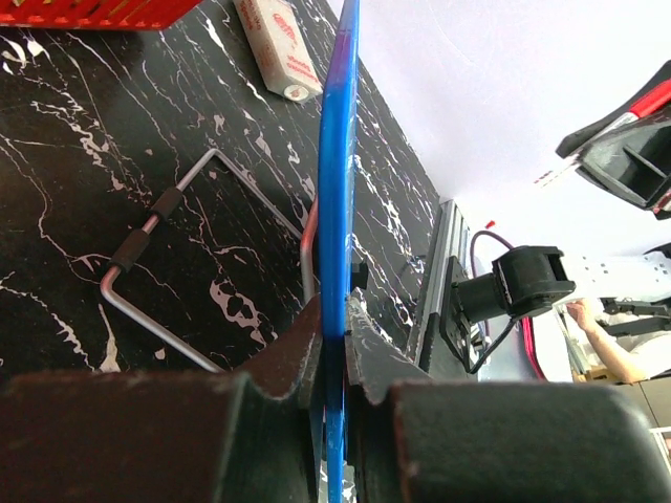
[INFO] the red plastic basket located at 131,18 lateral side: left
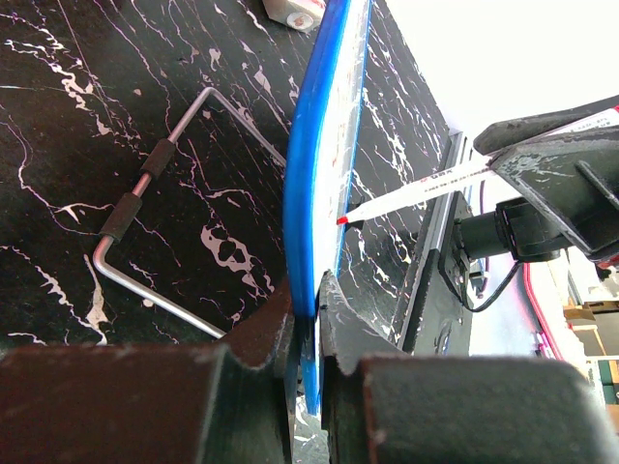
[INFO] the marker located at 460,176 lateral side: right
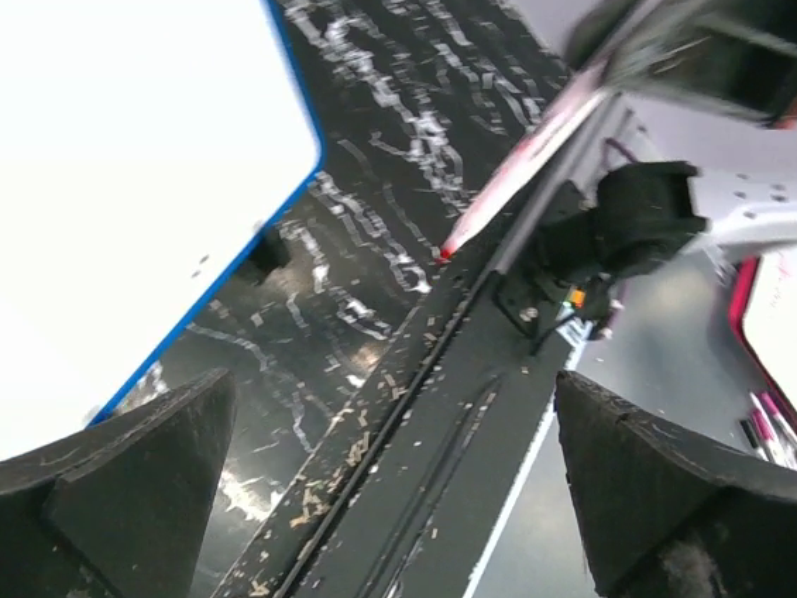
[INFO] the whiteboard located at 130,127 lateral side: left
